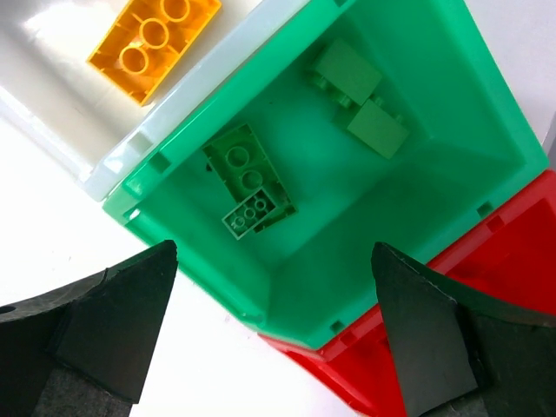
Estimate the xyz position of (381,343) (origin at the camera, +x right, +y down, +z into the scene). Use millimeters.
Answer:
(75, 106, 262)

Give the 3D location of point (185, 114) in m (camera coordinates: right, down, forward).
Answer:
(-0.037, -0.034, 0.126)

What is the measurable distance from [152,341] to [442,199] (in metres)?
0.147

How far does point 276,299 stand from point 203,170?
0.297ft

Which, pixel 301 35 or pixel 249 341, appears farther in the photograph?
pixel 249 341

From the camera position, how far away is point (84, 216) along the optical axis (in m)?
0.212

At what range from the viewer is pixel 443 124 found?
18.7 cm

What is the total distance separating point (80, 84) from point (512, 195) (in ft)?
0.741

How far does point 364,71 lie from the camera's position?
17.2 centimetres

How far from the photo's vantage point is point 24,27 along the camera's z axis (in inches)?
6.76

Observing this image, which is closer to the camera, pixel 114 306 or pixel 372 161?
pixel 114 306

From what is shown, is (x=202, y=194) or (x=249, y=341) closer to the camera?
(x=202, y=194)

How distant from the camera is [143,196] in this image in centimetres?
13.4

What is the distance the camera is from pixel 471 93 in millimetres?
143

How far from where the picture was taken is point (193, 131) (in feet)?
0.417

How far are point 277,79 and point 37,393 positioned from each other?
0.569ft

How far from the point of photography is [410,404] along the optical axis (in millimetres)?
104
